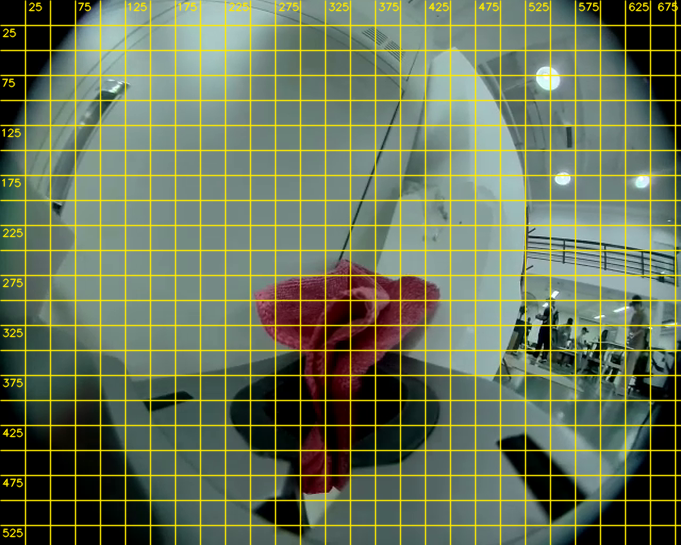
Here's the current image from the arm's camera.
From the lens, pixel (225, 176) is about 0.070 metres away.
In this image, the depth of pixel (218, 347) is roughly 0.081 metres.
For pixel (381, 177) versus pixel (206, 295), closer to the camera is pixel (206, 295).
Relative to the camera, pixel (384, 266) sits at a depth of 0.116 metres.
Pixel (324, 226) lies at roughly 0.100 metres from the camera.
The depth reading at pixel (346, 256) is 0.110 metres.
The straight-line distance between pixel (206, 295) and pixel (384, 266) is 0.116 metres.
